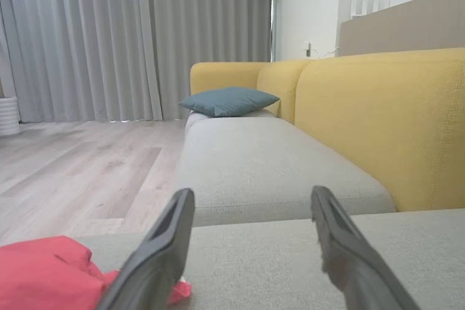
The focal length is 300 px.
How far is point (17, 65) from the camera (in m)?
3.306
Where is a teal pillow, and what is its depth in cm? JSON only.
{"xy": [230, 102], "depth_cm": 174.5}
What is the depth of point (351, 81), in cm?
104.0
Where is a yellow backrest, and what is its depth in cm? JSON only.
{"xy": [433, 116], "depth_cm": 66.2}
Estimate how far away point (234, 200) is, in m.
0.682
